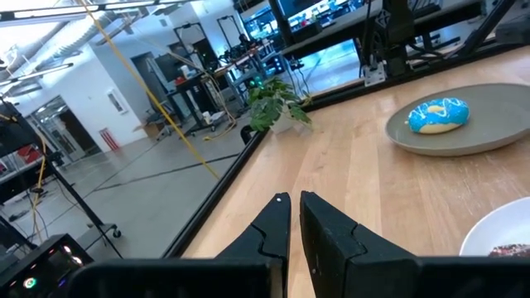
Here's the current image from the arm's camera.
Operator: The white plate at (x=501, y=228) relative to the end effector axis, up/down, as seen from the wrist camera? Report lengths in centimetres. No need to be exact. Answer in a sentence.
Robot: On the wrist cam picture, the white plate at (x=501, y=228) is away from where the fingers aim, vertically, by 9 centimeters down.
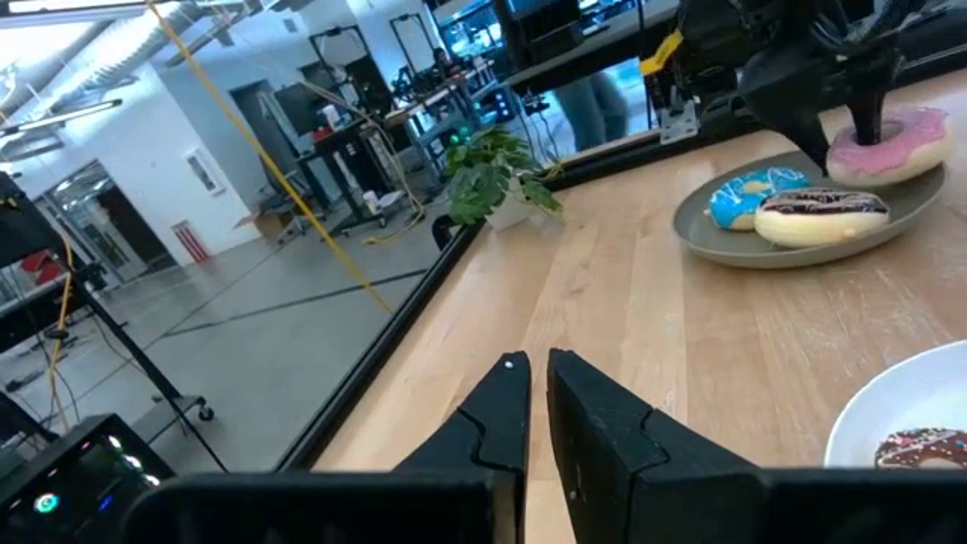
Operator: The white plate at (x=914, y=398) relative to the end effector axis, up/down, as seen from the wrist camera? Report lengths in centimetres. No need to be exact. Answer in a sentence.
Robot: On the wrist cam picture, the white plate at (x=914, y=398) is away from where the fingers aim, vertically, by 8 centimeters down.
